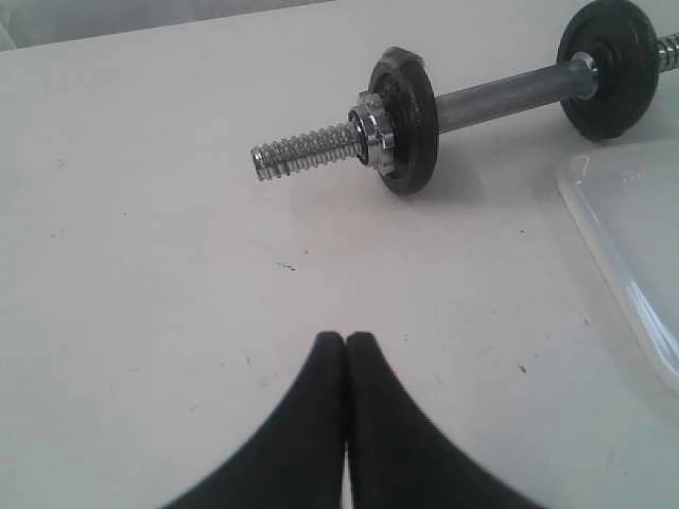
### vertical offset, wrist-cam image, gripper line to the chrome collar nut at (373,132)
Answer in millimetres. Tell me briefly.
Nudge it 15 mm up.

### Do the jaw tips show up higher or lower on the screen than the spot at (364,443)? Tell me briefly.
In the photo, the jaw tips appear higher than the spot at (364,443).

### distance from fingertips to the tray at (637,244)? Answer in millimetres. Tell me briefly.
My estimate: 252 mm.

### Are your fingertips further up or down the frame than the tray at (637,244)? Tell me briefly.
The fingertips are further down in the frame.

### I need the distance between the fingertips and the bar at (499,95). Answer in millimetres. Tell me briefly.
That's about 280 mm.

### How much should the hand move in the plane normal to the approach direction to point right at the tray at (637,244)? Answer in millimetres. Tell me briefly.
Go 171 mm right and 42 mm down.

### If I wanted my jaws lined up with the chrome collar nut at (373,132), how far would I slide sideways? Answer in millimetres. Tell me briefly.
Around 21 mm right.

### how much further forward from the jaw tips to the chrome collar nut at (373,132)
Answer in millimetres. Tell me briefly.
226 mm ahead.

